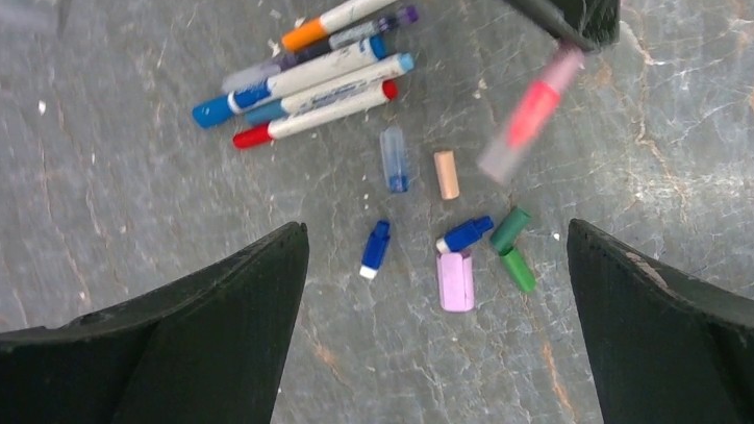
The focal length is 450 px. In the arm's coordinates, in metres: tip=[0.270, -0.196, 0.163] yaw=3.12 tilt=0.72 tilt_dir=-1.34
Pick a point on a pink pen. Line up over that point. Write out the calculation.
Pink pen: at (504, 153)
Where the gripper would land: (488, 160)
Gap right in the picture ≈ 0.020 m
Gap up in the picture ≈ 0.022 m
Picture right, in the arm's axes = (cos(yaw), sin(yaw)) = (cos(3.12), sin(3.12)) = (-1.000, 0.022)
Picture up, in the arm's axes = (-sin(yaw), cos(yaw)) = (-0.022, -1.000)
Move = gap right × picture right + gap up × picture up = 0.020 × (-1.000, 0.022) + 0.022 × (-0.022, -1.000) = (-0.020, -0.022) m
Target = tip + move = (0.270, -0.196) + (-0.020, -0.022) = (0.250, -0.218) m
Distance to move = √((-0.020)² + (-0.022)²) = 0.030 m
Lined up before moving (within 0.02 m)? 0.030 ≥ 0.02, so no
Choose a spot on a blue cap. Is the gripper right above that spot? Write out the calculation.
Blue cap: at (265, 114)
Where the gripper would land: (488, 160)
Gap right in the picture ≈ -0.149 m
Gap up in the picture ≈ 0.031 m
Picture right, in the arm's axes = (cos(yaw), sin(yaw)) = (cos(3.12), sin(3.12)) = (-1.000, 0.022)
Picture up, in the arm's axes = (-sin(yaw), cos(yaw)) = (-0.022, -1.000)
Move = gap right × picture right + gap up × picture up = -0.149 × (-1.000, 0.022) + 0.031 × (-0.022, -1.000) = (0.148, -0.034) m
Target = tip + move = (0.270, -0.196) + (0.148, -0.034) = (0.418, -0.230) m
Distance to move = √(0.148² + (-0.034)²) = 0.152 m
Lined up (within 0.02 m)? 0.152 ≥ 0.02, so no
